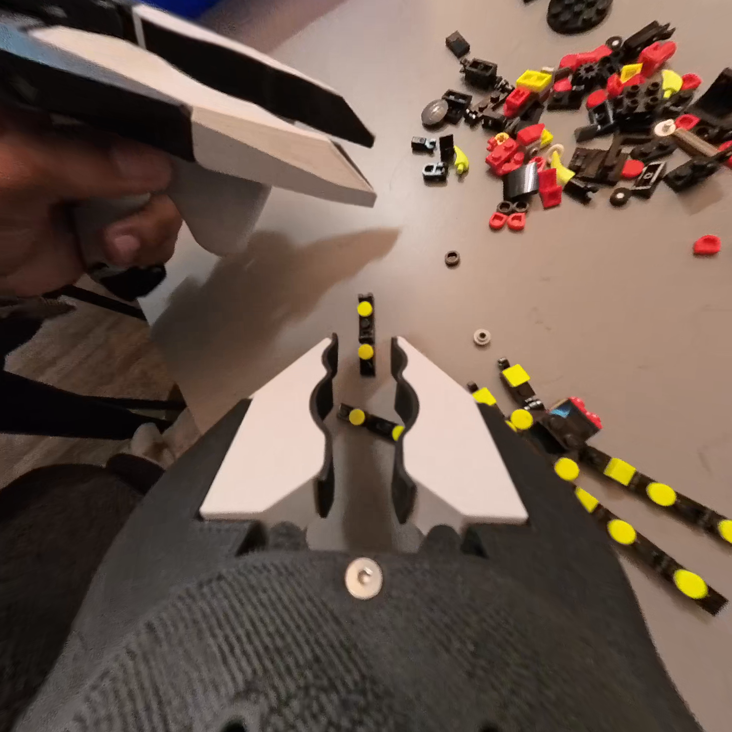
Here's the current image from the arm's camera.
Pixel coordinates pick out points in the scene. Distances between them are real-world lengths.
Going straight from the spot at (x=492, y=59) to the spot at (x=562, y=144) covers 7.4 cm.
Looking through the camera, the spot at (x=562, y=144) is about 16.3 cm away.
Relative to the camera, the spot at (x=415, y=141) sits at a depth of 18.0 cm.
From where the picture was taken, the spot at (x=50, y=152) is about 9.5 cm away.
Relative to the camera, the spot at (x=199, y=289) sits at a depth of 20.9 cm.
From the lens, the spot at (x=492, y=59) is about 18.3 cm away.
The depth of the spot at (x=10, y=150) is 9.2 cm.
The camera sees the spot at (x=0, y=680) at a depth of 10.7 cm.
